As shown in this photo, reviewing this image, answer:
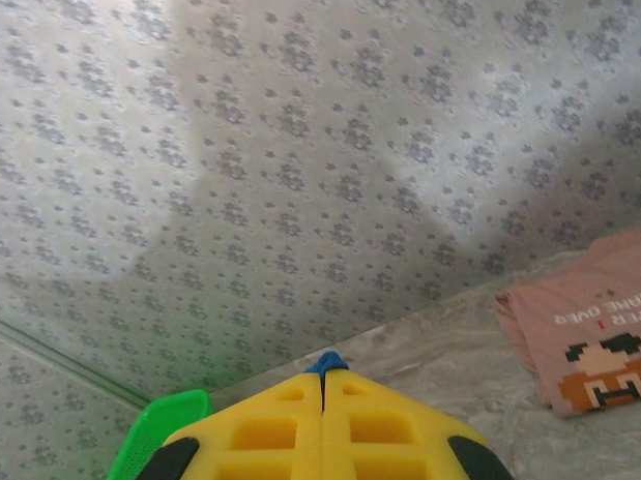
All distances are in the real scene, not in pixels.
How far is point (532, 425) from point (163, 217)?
606 mm

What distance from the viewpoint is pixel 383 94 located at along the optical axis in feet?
1.652

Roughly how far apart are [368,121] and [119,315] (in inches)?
24.99

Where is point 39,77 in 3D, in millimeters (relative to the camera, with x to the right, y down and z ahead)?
(-359, -209, 510)

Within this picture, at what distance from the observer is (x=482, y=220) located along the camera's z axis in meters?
0.620

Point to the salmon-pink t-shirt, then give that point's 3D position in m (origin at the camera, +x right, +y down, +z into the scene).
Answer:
(596,338), at (0.348, 0.125, 0.507)

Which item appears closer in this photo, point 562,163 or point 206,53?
point 206,53

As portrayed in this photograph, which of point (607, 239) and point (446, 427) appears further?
point (607, 239)

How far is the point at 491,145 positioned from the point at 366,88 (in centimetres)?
18.7

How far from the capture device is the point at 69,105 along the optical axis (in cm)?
53.3

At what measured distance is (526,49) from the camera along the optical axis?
46.1 centimetres

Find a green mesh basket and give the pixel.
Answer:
(155, 430)

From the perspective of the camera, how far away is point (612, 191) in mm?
574

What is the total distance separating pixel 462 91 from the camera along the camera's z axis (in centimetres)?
49.6

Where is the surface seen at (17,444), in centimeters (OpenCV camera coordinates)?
(-59.4, 40.1, 78.2)

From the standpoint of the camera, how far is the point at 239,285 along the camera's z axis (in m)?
0.740

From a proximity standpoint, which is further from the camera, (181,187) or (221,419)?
(181,187)

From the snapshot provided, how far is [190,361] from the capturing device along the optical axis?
35.96 inches

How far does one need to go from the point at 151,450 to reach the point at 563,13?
108.3 centimetres
